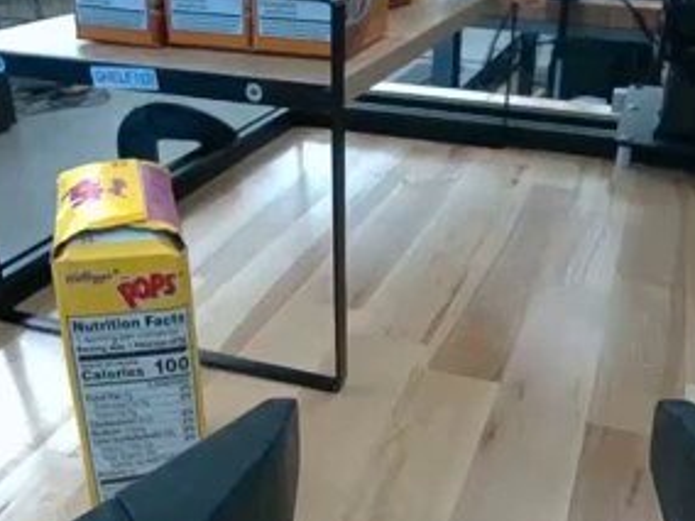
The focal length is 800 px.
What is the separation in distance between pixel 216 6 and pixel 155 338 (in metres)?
0.174

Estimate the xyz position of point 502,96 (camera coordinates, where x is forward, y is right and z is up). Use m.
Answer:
(0.810, 0.160, 0.167)

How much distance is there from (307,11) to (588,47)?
164.7cm

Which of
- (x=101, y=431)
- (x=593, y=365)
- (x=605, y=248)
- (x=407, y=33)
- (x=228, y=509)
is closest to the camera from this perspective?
(x=228, y=509)

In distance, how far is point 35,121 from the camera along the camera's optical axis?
383.8cm

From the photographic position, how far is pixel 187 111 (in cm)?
68.1

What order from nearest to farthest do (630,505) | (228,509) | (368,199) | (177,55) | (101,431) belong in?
(228,509) < (101,431) < (630,505) < (177,55) < (368,199)

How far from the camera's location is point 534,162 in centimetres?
69.0

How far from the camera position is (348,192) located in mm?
631

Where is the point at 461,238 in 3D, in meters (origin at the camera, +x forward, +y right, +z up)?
(0.545, 0.079, 0.015)

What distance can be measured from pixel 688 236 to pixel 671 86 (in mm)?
177

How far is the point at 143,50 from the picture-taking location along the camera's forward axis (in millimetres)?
372

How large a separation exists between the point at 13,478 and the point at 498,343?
0.241 meters

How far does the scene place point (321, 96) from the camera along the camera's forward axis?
32.5 cm

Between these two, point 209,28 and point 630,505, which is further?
point 209,28

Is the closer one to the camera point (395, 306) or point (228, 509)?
point (228, 509)

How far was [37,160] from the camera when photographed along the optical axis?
335.2 cm

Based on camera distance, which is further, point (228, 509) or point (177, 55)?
point (177, 55)

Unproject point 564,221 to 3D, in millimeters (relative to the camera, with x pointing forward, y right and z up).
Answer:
(570, 158, 28)

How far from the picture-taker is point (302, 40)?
358 millimetres

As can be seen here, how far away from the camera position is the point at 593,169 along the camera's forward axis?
2.215 feet

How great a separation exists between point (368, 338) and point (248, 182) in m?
0.259

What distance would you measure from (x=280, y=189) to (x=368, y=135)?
0.163 m
